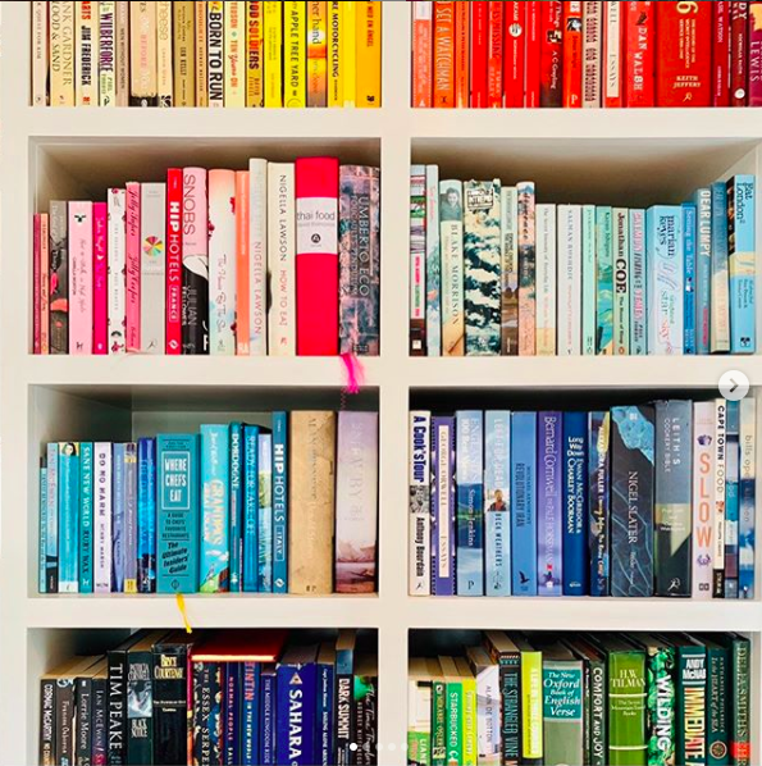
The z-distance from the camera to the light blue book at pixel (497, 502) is 1.6 m.
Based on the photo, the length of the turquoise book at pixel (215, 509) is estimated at 0.2 m.
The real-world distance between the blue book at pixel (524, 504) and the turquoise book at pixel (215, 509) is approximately 0.4 m.
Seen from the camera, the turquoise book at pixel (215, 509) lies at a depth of 1.6 m.
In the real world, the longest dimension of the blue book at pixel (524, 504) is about 0.2 m.
